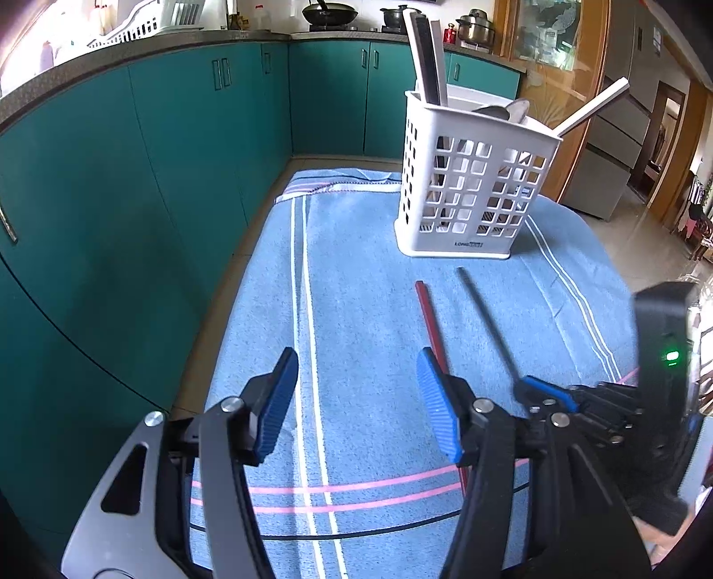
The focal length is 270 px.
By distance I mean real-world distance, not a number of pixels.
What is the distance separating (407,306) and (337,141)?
1490 millimetres

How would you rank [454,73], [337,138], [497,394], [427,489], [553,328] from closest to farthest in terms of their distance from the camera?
1. [427,489]
2. [497,394]
3. [553,328]
4. [454,73]
5. [337,138]

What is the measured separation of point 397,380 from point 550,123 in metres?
1.423

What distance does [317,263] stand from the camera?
274mm

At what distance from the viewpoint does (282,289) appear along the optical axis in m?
0.251

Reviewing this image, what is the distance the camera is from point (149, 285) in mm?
482

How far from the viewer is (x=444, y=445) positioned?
7.0cm

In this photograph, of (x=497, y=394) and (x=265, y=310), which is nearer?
(x=497, y=394)

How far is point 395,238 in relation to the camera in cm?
30.8

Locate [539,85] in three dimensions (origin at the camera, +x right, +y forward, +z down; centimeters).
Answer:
(95.7, 90.3, -103.4)

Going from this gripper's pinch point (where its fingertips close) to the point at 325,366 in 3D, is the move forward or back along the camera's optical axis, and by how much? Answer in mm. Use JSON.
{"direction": "forward", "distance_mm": 72}

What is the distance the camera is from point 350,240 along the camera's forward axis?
0.299 metres

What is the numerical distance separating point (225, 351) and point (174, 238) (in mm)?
522

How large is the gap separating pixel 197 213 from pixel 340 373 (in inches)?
26.84

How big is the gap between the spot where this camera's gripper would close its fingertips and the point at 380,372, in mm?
81

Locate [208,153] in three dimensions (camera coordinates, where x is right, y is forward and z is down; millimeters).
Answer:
(-431, 649, -375)

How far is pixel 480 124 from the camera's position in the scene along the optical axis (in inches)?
6.91

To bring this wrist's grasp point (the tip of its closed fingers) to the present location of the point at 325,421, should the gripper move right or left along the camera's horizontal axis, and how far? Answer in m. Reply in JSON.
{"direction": "left", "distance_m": 0.021}

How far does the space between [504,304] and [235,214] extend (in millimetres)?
920

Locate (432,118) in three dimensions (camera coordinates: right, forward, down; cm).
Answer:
(5.8, 17.7, -12.5)

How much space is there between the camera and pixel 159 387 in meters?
0.506

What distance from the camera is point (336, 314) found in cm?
23.6

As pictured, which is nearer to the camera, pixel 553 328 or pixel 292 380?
pixel 292 380

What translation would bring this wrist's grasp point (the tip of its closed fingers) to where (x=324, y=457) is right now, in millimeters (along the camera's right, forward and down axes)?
(-22, 26, 83)

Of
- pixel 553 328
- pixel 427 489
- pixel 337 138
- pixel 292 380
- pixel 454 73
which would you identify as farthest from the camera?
pixel 337 138

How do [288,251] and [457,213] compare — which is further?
[288,251]

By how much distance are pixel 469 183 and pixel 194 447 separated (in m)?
0.261
